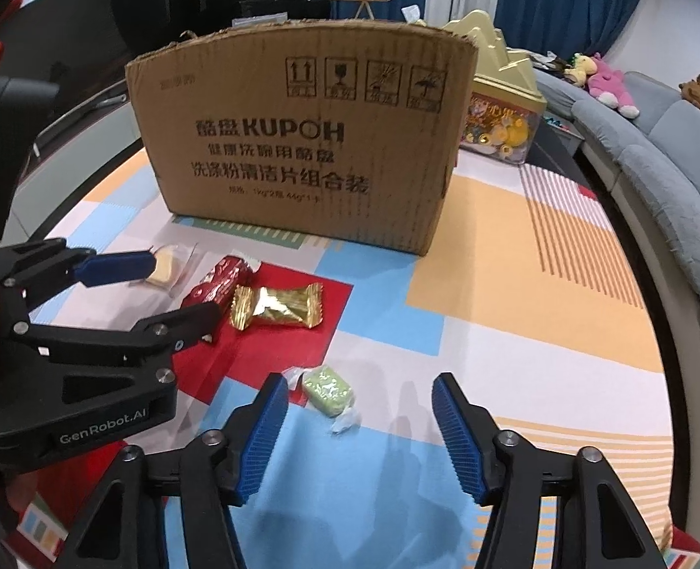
I'd like to know how much farther the point at (358, 80) is than the point at (327, 547) from where the camera is. Give it in cm. No need to be exact. 3 centimeters.
nearer the camera? the point at (355, 483) or the point at (423, 145) The point at (355, 483).
Depth-wise, the point at (108, 222) or the point at (393, 415): which comes first? The point at (393, 415).
Along the viewing direction, how far away is the point at (533, 439)? Give it in cm. No need to be exact. 13 centimeters.
